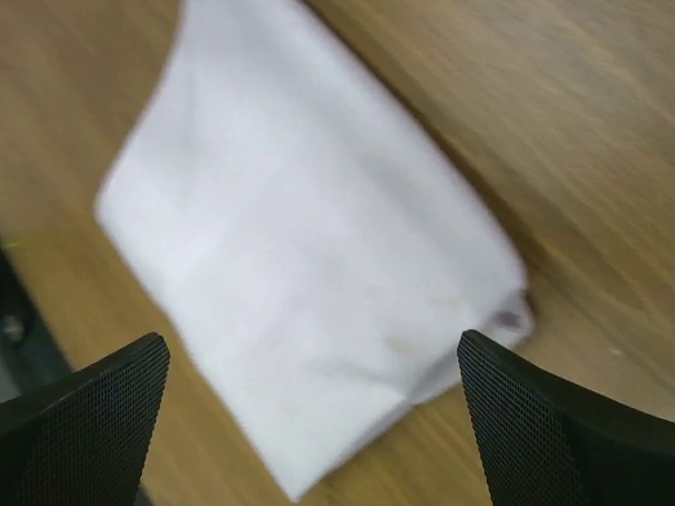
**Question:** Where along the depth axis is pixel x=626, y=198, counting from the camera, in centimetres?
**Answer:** 19.5 cm

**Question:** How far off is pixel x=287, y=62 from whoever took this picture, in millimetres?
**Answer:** 254 mm

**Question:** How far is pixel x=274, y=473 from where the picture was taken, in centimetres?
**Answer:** 28.7 cm

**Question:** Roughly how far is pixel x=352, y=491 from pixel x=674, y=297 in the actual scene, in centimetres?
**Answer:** 19.9 cm

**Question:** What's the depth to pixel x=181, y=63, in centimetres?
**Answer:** 29.6 cm

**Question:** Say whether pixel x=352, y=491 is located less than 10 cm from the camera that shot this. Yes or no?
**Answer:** no

